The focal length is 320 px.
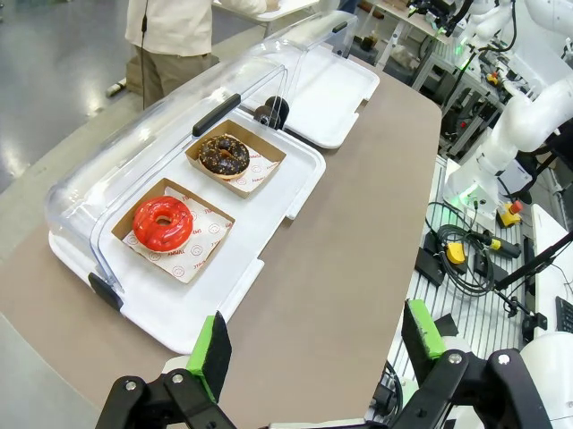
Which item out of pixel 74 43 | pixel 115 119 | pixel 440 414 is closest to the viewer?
pixel 440 414

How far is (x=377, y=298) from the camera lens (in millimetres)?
528

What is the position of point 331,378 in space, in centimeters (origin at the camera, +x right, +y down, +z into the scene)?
(6.6, 23.3, 43.3)

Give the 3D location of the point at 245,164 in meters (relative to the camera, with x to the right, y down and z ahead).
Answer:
(-0.072, -0.096, 0.566)

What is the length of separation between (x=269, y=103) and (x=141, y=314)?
44.9cm

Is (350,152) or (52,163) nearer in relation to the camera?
(350,152)

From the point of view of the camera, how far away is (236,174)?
55.3 cm

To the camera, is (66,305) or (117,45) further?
(117,45)

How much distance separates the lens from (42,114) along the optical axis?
1.472 metres

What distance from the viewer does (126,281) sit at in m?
0.416

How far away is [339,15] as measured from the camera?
0.702m

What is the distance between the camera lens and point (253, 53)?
50.9cm

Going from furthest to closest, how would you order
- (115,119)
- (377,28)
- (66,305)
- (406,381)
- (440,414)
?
1. (377,28)
2. (115,119)
3. (406,381)
4. (66,305)
5. (440,414)

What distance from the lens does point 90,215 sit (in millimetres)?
298

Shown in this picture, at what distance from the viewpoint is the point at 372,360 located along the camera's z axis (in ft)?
1.523

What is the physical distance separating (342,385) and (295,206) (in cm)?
30.1

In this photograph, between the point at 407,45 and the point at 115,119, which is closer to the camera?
the point at 115,119

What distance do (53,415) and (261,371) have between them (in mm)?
893

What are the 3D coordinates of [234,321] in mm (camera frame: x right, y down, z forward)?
(-74, 145, 441)

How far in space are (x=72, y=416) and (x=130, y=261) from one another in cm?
79.1

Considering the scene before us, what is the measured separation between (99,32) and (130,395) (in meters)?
2.935

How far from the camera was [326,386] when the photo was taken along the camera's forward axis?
42.5 centimetres

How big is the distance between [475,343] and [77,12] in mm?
3688
